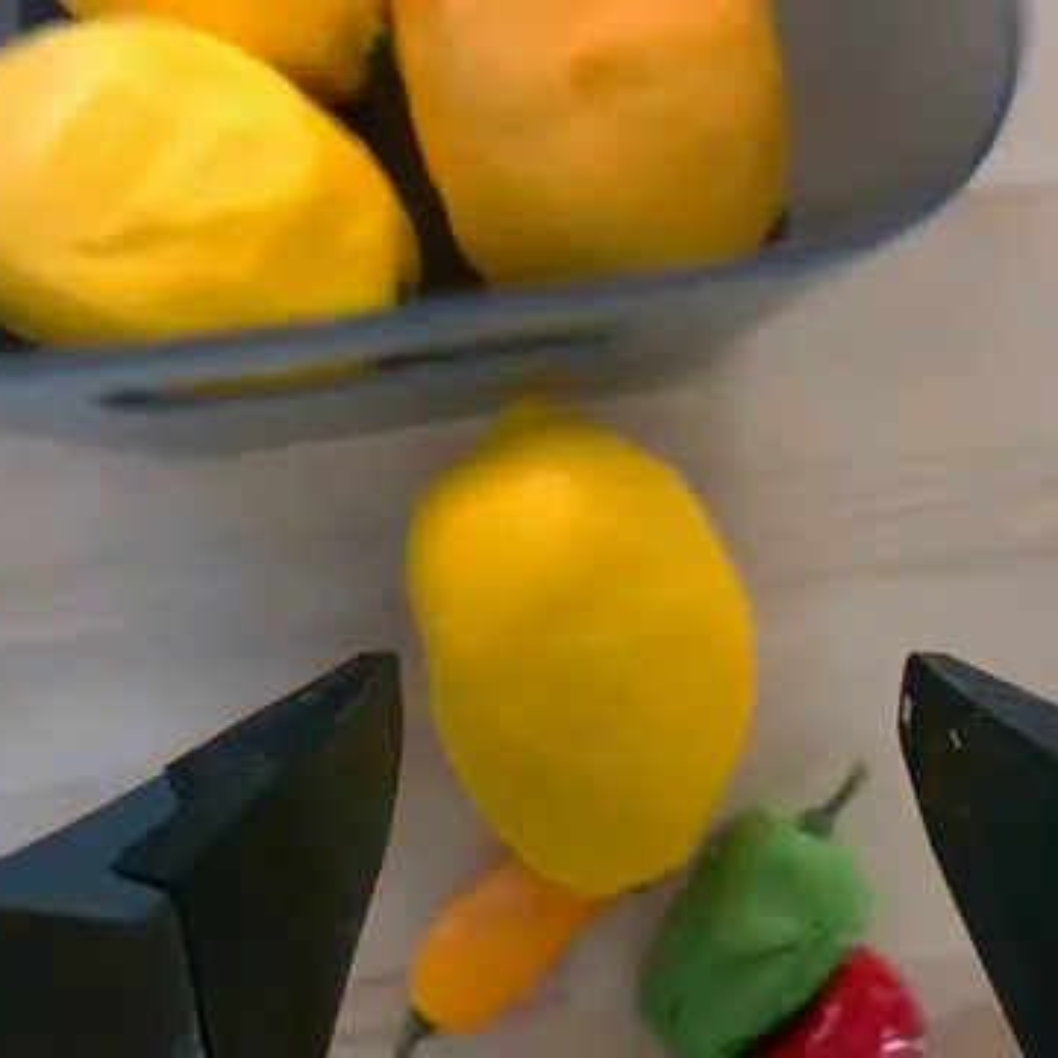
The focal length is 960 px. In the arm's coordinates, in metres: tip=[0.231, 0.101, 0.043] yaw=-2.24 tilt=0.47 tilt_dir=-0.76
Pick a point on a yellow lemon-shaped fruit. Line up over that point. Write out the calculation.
Yellow lemon-shaped fruit: pixel (577, 683)
Where the gripper would land: (647, 695)
Offset right in the image ≈ -0.010 m
Offset up in the image ≈ 0.001 m
Image right, in the arm's axes = (cos(yaw), sin(yaw)) = (cos(-2.24), sin(-2.24)) = (-0.620, -0.784)
Image up, in the arm's axes = (-sin(yaw), cos(yaw)) = (0.784, -0.620)
Move = offset right × image right + offset up × image up = -0.010 × (-0.620, -0.784) + 0.001 × (0.784, -0.620) = (0.007, 0.007) m
New position = tip + move = (0.231, 0.101) + (0.007, 0.007) = (0.238, 0.108) m
Length of the move = √(0.007² + 0.007²) = 0.010 m
Lined up already (within 0.02 m)? 0.010 < 0.02, so yes
